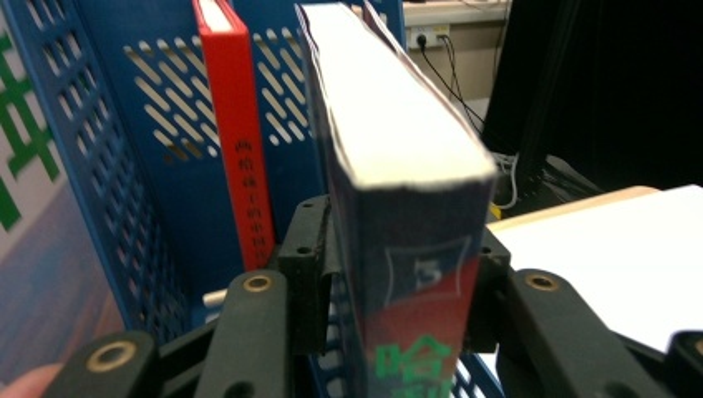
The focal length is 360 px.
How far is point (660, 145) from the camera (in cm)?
110.0
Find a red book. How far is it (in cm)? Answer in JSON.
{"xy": [223, 29], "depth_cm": 8.8}
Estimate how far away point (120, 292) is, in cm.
17.4
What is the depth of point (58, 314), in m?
0.130
